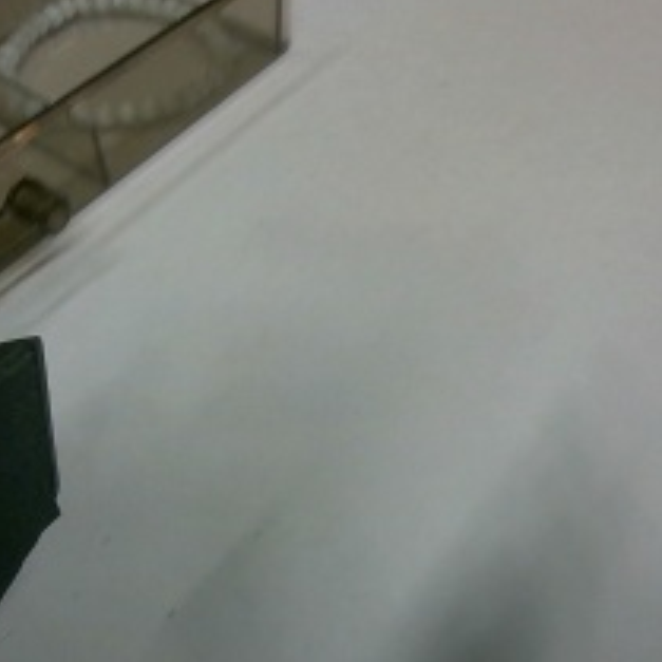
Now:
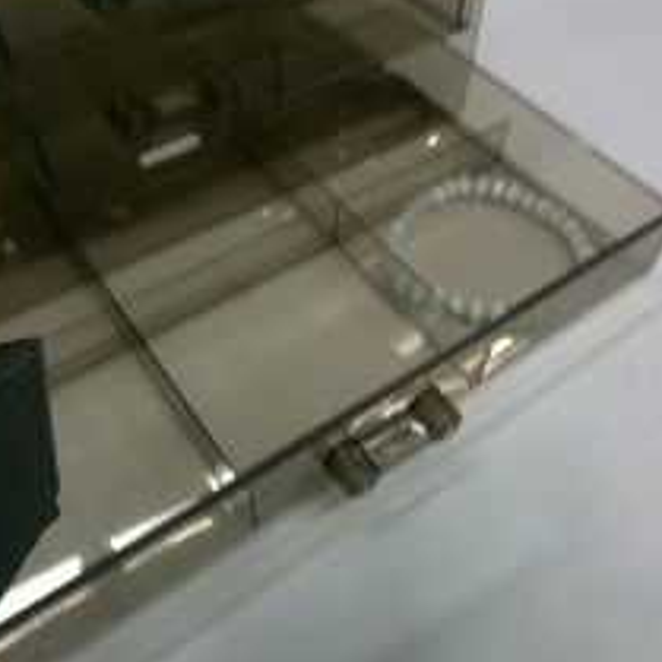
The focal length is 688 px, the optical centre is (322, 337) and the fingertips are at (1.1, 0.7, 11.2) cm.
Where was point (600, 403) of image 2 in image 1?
[244, 174]
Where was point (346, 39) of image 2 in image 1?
out of view
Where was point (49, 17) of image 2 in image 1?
out of view
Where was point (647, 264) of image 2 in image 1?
[279, 39]
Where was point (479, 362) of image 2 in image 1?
[92, 153]
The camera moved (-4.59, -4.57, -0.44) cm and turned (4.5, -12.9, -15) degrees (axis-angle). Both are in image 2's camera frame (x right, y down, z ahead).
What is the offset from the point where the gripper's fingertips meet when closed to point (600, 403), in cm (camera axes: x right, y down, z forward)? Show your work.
In image 1: (244, 174)
Lens distortion: small
Corrected for the turn = (244, 174) rotated by (-4.5, 12.9, 15) degrees = (435, 235)
Parallax in y = 235 - 403 = -168 px
Pixels from centre = 235 - 337 = -102 px
Depth = (focal length * move down - pixels from centre * move ahead) / parallax = (688 * (-4.57) - (-102) * (-0.44)) / (-168) = (-3144.16 - 44.88) / (-168) = -3189.04 / (-168) = 19.0 cm
Right of the camera = (x - centre x) * depth / focal length = (600 - 322) * 19.0 / 688 = 7.7 cm
Down from the camera = (y - centre y) * depth / focal length = (403 - 337) * 19.0 / 688 = 1.8 cm
Offset = (right, down, depth) - fingertips = (7.7, 1.8, 19.0) - (1.1, 0.7, 11.2) = (6.6, 1.1, 7.8) cm
Between the fingers? no
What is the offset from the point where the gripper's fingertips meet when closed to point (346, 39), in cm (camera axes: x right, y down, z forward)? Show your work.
In image 1: out of view, so can't triangulate
Depth ~ 20.7 cm
Right of the camera = (x - centre x) * depth / focal length = (346 - 322) * 20.7 / 688 = 0.7 cm
Down from the camera = (y - centre y) * depth / focal length = (39 - 337) * 20.7 / 688 = -9.0 cm
Offset = (right, down, depth) - fingertips = (0.7, -9.0, 20.7) - (1.1, 0.7, 11.2) = (-0.4, -9.7, 9.5) cm
Between the fingers? no
